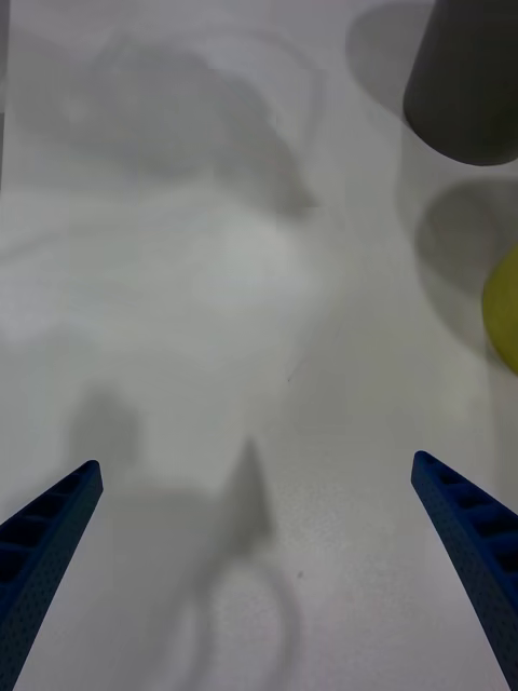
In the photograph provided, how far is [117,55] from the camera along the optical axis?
458mm

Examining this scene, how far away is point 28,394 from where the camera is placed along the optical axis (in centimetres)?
31.5

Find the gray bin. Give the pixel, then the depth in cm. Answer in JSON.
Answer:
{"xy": [467, 82], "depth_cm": 40.0}

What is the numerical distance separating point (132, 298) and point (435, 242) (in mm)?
298

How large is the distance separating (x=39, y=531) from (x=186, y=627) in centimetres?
20.5

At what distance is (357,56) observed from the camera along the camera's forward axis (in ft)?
1.706

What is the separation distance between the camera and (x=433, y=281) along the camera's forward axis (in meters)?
0.402

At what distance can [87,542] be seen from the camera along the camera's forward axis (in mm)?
282

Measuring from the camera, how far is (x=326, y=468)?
0.323 m

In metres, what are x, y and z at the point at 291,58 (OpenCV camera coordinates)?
(0.044, -0.345, 0.499)

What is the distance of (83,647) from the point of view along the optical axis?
259 millimetres

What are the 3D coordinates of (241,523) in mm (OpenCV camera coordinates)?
(-9, 123, 299)

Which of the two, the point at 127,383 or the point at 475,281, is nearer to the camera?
the point at 127,383

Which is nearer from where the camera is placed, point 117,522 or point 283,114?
point 117,522

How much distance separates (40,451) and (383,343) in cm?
28.4

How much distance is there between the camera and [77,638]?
26.1cm

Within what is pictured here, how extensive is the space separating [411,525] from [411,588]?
0.140 ft

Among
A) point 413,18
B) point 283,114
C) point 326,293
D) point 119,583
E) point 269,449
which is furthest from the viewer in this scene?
point 413,18
